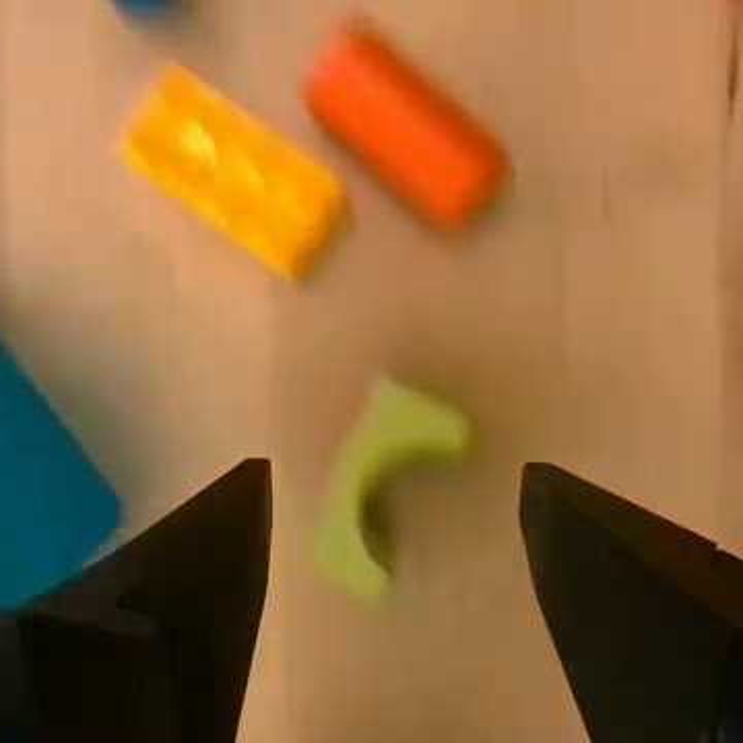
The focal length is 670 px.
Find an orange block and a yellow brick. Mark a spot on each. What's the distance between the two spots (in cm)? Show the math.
Orange block: at (405, 124), depth ~ 18.6 cm
Yellow brick: at (232, 170), depth ~ 19.9 cm
Difference across the image ~ 5.1 cm
Depth difference = 19.9 - 18.6 = 1.3 cm
Straight-line distance = sqrt(difference across the image**2 + depth difference**2) = sqrt(5.1**2 + 1.3**2) = 5.3 cm
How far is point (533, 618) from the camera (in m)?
0.220
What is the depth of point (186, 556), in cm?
7.1
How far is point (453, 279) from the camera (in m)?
0.215
